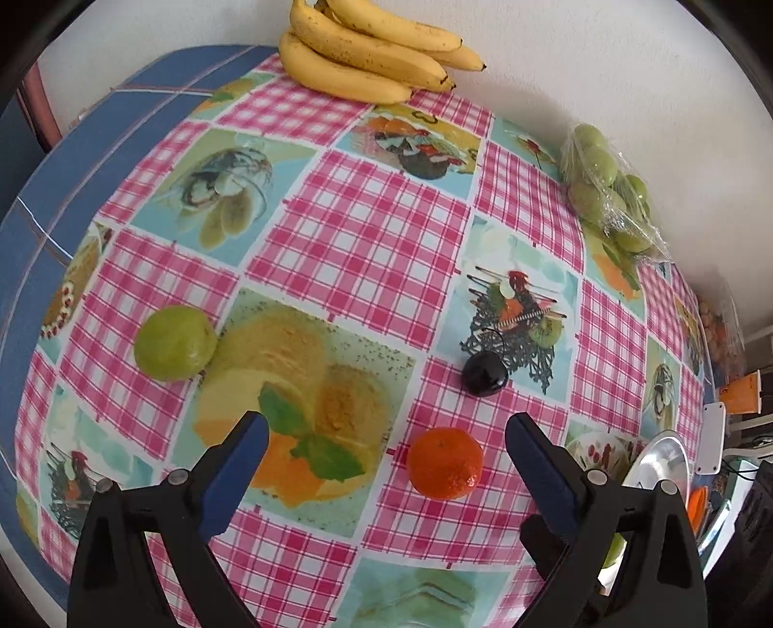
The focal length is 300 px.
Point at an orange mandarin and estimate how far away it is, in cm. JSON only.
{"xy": [445, 463], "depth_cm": 13.4}
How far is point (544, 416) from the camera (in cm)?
18.4
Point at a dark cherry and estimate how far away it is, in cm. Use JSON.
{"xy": [484, 373], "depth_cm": 16.3}
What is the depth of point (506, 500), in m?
0.16
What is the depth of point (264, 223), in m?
0.18
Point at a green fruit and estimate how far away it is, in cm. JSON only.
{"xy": [175, 342], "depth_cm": 11.7}
